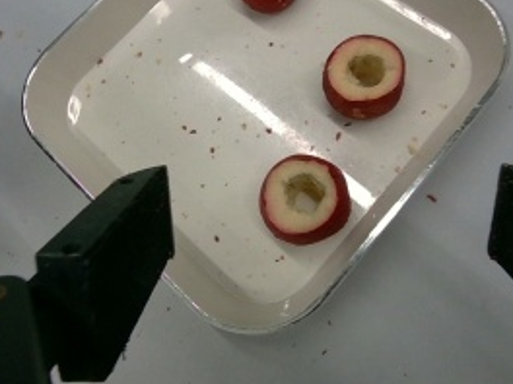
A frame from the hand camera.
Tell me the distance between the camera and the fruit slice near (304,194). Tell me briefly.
14.7 cm from the camera.
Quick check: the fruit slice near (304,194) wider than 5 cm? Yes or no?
no
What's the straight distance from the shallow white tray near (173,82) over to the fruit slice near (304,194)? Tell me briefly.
The distance is about 7.8 cm.
